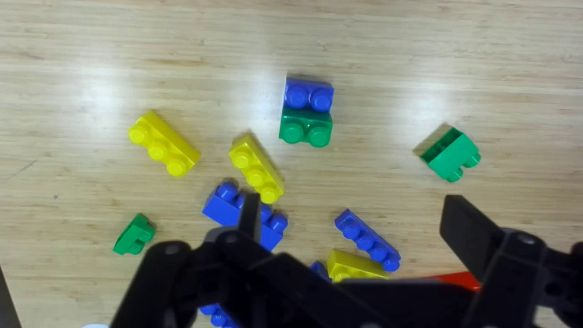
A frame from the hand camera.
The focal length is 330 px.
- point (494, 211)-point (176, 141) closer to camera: point (176, 141)
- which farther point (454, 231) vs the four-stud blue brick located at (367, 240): four-stud blue brick located at (367, 240)
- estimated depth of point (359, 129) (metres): 0.49
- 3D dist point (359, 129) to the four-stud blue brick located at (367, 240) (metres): 0.17
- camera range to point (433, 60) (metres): 0.46
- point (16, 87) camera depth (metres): 0.46
